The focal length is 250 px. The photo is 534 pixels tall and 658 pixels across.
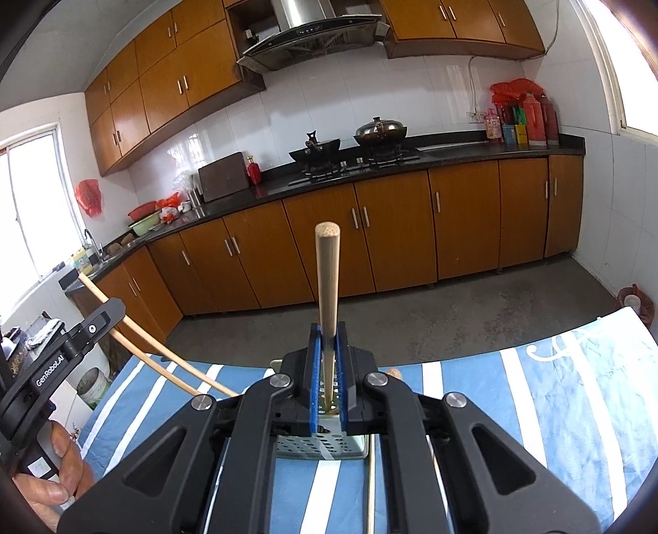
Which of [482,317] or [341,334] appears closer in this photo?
[341,334]

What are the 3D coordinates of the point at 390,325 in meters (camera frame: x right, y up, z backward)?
(0.322, -0.307, -1.270)

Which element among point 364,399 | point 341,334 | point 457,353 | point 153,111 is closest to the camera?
point 364,399

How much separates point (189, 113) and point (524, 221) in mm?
2182

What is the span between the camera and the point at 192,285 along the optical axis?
5.244ft

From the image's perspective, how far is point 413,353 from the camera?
1.074 m

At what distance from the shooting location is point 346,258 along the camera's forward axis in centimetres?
137.0

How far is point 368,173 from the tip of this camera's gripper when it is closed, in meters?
1.121

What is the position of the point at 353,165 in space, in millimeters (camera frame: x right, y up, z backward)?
(132, 536, -1263)

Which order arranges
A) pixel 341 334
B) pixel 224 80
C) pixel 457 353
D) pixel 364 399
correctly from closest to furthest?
pixel 364 399 < pixel 341 334 < pixel 457 353 < pixel 224 80

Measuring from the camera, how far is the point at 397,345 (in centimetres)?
114.7

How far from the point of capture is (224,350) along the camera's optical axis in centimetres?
141.2

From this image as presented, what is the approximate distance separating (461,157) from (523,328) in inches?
34.71

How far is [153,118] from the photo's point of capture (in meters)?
1.213

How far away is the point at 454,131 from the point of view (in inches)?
55.30

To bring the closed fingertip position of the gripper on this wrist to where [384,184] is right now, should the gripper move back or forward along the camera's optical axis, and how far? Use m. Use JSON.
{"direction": "forward", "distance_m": 1.015}

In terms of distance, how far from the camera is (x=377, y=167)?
1.152m

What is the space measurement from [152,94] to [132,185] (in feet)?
3.616

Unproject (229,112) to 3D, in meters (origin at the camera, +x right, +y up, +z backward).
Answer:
(-0.727, 1.135, -1.511)

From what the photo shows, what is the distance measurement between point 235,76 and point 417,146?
1237mm

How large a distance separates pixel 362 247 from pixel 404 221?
0.260m

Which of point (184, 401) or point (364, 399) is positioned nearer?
point (364, 399)

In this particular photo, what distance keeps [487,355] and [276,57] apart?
170.0 centimetres

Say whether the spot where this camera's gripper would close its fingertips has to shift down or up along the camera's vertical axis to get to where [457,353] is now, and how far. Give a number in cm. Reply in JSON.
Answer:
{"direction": "down", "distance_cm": 35.2}

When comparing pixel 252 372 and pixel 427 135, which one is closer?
pixel 252 372

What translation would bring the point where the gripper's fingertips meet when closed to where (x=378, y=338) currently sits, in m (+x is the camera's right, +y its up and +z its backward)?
(0.248, -0.321, -1.092)

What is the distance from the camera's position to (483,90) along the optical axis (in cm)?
120.5
